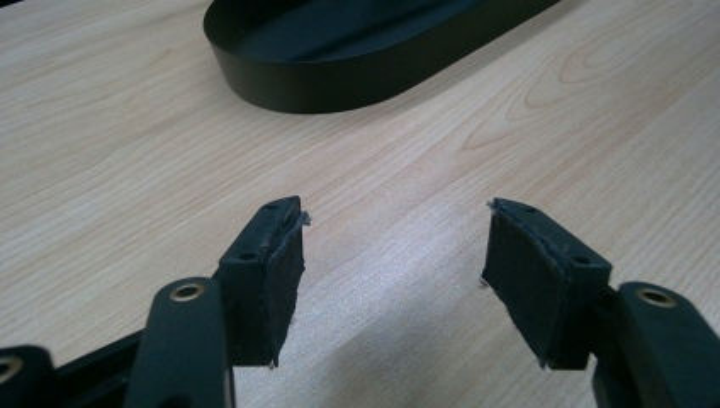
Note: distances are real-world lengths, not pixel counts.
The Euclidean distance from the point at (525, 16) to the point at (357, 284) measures 21.2 centimeters.
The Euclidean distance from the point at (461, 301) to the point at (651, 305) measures 7.1 centimeters.
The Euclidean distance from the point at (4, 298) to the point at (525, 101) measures 25.1 centimeters.
